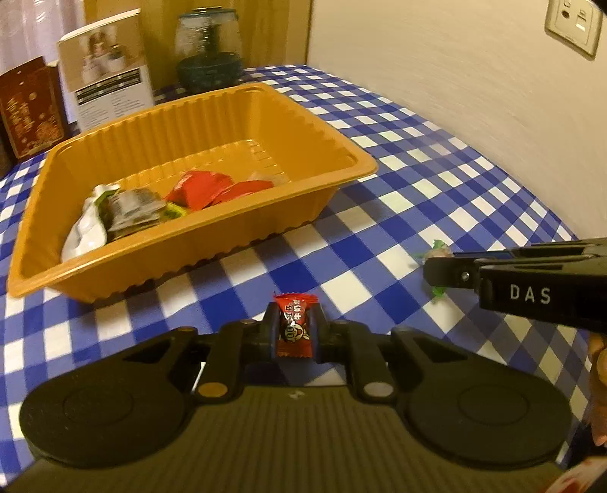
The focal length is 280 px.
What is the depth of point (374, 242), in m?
0.233
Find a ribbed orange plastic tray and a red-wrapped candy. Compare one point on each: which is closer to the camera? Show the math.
Ribbed orange plastic tray: at (241, 131), depth ≈ 32.2 cm
Red-wrapped candy: at (294, 338), depth ≈ 13.9 cm
Comparison: 13.9 < 32.2
Closer: red-wrapped candy
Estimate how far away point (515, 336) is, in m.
0.171
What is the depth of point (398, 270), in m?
0.213
